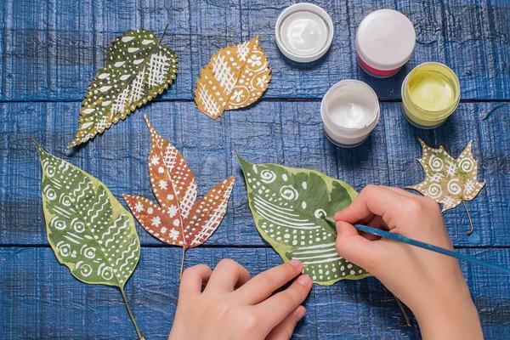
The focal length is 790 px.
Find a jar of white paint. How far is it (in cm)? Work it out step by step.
Location: (349, 113)
Endpoints: (342, 146), (356, 80)
Span in the image = √((356 - 342)² + (146 - 80)²) = 67 px
True span ≈ 4.1 cm
Distance from the camera = focal length × true span / span in the image = 790 × 4.1 / 67 = 48.3 cm
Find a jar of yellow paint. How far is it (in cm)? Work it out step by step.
Location: (430, 94)
Endpoints: (418, 127), (441, 64)
Span in the image = √((441 - 418)² + (127 - 64)²) = 67 px
True span ≈ 4.1 cm
Distance from the camera = focal length × true span / span in the image = 790 × 4.1 / 67 = 48.3 cm
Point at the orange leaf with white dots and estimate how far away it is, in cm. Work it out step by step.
Location: (178, 198)
Endpoints: (144, 116), (200, 244)
Span in the image = √((200 - 144)² + (244 - 116)²) = 140 px
True span ≈ 8.5 cm
Distance from the camera = focal length × true span / span in the image = 790 × 8.5 / 140 = 48.0 cm
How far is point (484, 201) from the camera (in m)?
0.48
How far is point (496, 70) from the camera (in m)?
0.49
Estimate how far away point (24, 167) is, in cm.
48.8
